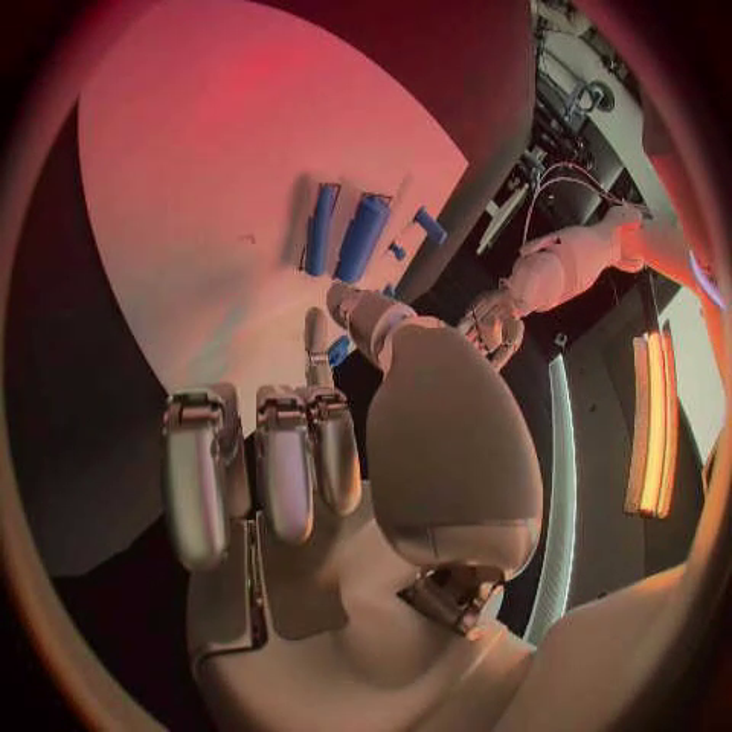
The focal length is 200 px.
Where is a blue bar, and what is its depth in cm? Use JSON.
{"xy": [372, 214], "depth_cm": 12.7}
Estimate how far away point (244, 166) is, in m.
0.071
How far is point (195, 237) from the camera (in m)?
0.074
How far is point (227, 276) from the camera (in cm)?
10.6
